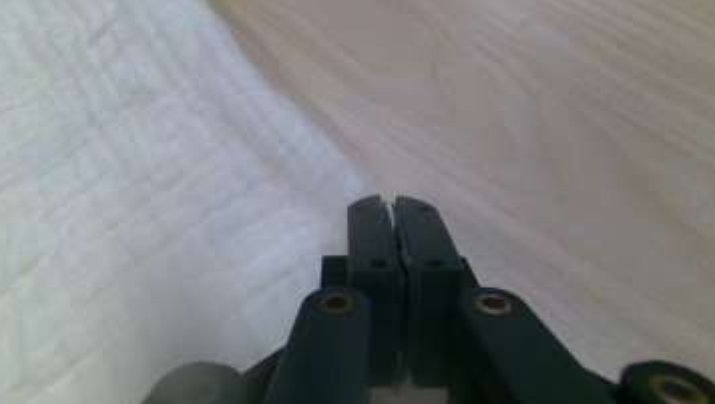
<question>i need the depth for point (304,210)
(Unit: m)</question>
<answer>0.107 meters</answer>
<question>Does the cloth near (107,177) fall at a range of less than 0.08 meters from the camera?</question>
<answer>no</answer>
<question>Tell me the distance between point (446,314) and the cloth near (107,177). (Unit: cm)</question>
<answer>11.9 centimeters</answer>
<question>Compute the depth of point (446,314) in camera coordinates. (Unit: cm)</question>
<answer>7.4 centimeters</answer>
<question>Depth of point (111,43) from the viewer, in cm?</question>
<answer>17.5 centimeters</answer>
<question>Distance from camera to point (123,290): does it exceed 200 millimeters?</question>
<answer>no</answer>
